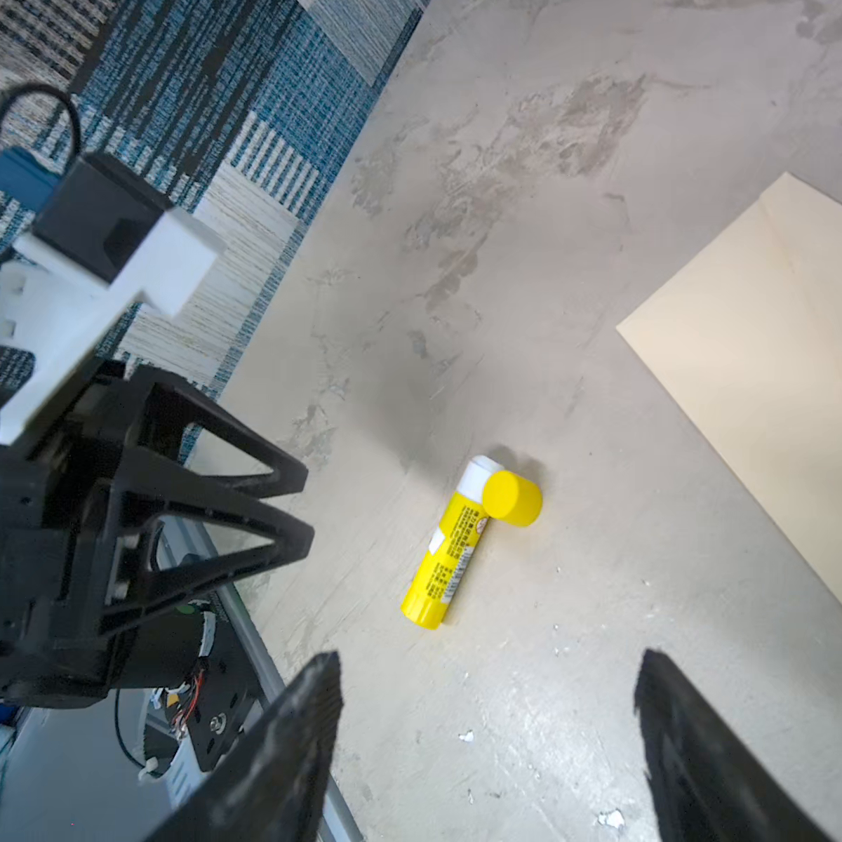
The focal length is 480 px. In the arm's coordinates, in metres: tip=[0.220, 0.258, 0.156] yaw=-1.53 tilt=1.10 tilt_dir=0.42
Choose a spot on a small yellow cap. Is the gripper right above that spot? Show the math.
Small yellow cap: at (513, 498)
Where the gripper would land: (687, 689)
Gap right in the image ≈ -0.065 m
Gap up in the image ≈ 0.084 m
Image right, in the arm's axes = (cos(yaw), sin(yaw)) = (cos(-1.53), sin(-1.53)) = (0.041, -0.999)
Image up, in the arm's axes = (-sin(yaw), cos(yaw)) = (0.999, 0.041)
Move = gap right × image right + gap up × image up = -0.065 × (0.041, -0.999) + 0.084 × (0.999, 0.041) = (0.081, 0.068) m
New position = tip + move = (0.220, 0.258) + (0.081, 0.068) = (0.301, 0.326) m
Distance to move = √(0.081² + 0.068²) = 0.106 m
Lined up (within 0.02 m)? 0.106 ≥ 0.02, so no
